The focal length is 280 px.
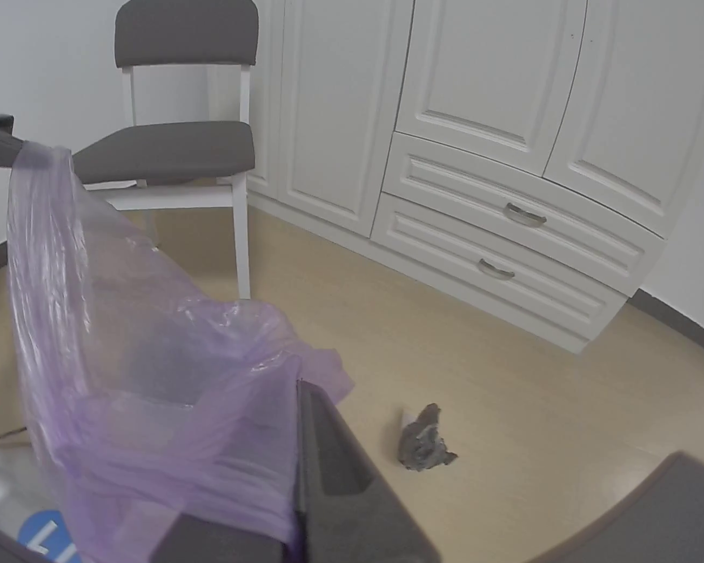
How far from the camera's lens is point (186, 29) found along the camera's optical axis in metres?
0.434

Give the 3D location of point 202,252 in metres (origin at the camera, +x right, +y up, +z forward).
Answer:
(-0.502, 0.090, 0.859)

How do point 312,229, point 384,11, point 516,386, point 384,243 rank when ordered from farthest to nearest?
point 312,229
point 384,243
point 516,386
point 384,11

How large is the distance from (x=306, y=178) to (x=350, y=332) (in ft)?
1.770

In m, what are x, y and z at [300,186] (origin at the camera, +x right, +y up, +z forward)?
(-0.179, 0.339, 0.957)

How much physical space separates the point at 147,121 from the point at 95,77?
0.294 m

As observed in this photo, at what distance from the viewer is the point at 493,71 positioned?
0.524m

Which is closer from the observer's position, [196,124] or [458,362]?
[196,124]

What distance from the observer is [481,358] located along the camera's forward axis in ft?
2.512

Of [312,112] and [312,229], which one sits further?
[312,229]

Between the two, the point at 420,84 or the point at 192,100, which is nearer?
the point at 420,84

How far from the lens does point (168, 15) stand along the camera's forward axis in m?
0.394

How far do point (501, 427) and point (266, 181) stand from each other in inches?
42.61

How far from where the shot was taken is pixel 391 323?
803 millimetres

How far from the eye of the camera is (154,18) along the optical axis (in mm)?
382

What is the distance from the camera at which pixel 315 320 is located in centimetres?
76.0

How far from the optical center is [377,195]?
0.847 metres

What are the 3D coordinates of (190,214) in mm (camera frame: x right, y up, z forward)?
(-665, 270, 1018)

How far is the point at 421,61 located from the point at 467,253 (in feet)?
1.749

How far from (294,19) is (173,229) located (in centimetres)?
85.9

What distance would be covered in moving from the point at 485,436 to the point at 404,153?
0.725 metres

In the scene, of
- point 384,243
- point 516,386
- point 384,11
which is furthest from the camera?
point 384,243

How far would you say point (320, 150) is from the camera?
838 mm
